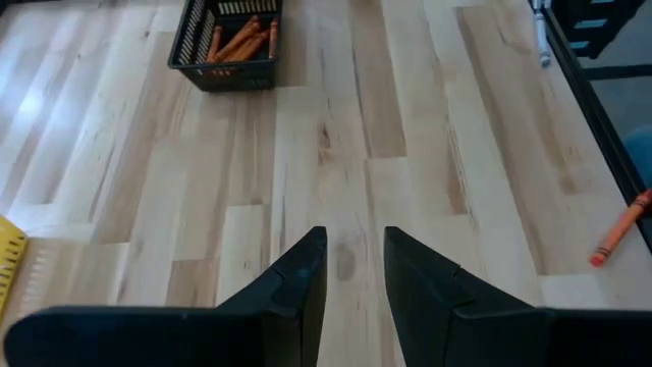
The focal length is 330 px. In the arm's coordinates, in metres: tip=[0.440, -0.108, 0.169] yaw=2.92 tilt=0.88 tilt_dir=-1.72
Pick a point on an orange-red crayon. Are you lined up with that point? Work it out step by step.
Orange-red crayon: at (621, 228)
Spot straight below the gripper: (359, 321)
Gap right in the image: about 0.221 m
Gap up in the image: about 0.067 m
Image right, in the arm's axes = (cos(yaw), sin(yaw)) = (cos(2.92), sin(2.92)) = (-0.976, 0.220)
Image up, in the arm's axes = (-sin(yaw), cos(yaw)) = (-0.220, -0.976)
Move = gap right * image right + gap up * image up = 0.221 * (-0.976, 0.220) + 0.067 * (-0.220, -0.976) = (-0.230, -0.017) m
Target = tip + move = (0.440, -0.108) + (-0.230, -0.017) = (0.210, -0.125) m
Distance to move = sqrt((-0.230)^2 + (-0.017)^2) = 0.231 m
Lined up (within 0.02 m)? 0.231 >= 0.02, so no
